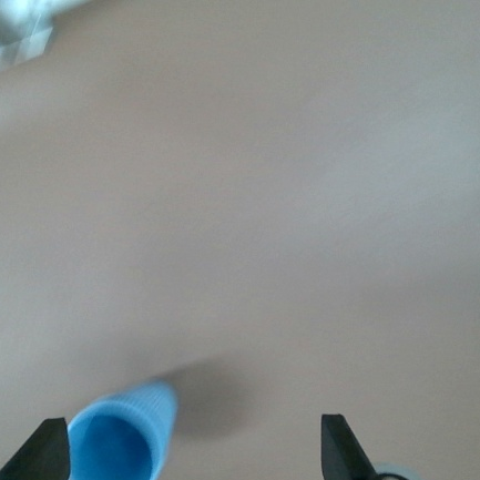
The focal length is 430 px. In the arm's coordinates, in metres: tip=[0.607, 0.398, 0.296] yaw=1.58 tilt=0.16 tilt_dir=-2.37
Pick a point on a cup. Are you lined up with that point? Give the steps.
Cup: pixel (122, 479)
Spot straight below the gripper: (243, 323)
Error right in the picture ≈ -0.102 m
Error up in the picture ≈ -0.126 m
Picture right, in the arm's axes = (cos(yaw), sin(yaw)) = (cos(1.58), sin(1.58)) = (-0.009, 1.000)
Picture up, in the arm's axes = (-sin(yaw), cos(yaw)) = (-1.000, -0.009)
Move = error right * picture right + error up * picture up = -0.102 * (-0.009, 1.000) + (-0.126) * (-1.000, -0.009) = (0.127, -0.101) m
New position = tip + move = (0.607, 0.398) + (0.127, -0.101) = (0.734, 0.297) m
Distance to move = sqrt(0.127^2 + (-0.101)^2) = 0.162 m
Lined up (within 0.02 m)? 0.162 >= 0.02, so no
